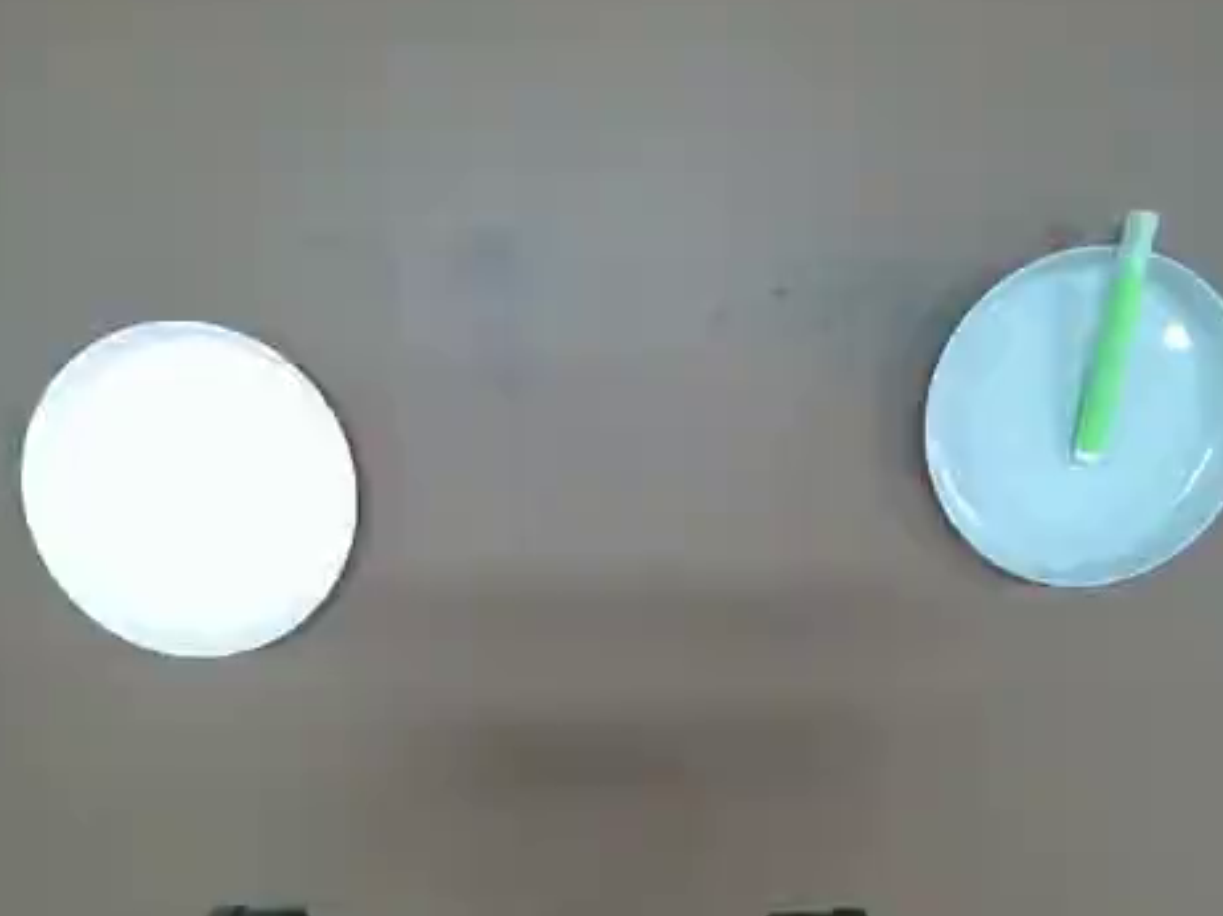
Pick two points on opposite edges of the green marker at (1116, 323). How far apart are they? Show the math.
Physical span ≈ 13.5 cm
Opposite edges: (1085, 464), (1143, 210)
Span in pixels = √((1143 - 1085)² + (464 - 210)²) = 261 px
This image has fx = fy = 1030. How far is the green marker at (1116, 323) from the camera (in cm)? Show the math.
Distance = focal length · physical span / span in pixels = 1030 · 13.5 / 261 = 53.3 cm
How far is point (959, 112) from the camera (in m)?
0.55
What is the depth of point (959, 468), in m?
0.58
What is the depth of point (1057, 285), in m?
0.56
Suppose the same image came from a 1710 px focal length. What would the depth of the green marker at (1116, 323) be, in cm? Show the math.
Distance = focal length · physical span / span in pixels = 1710 · 13.5 / 261 = 88.4 cm
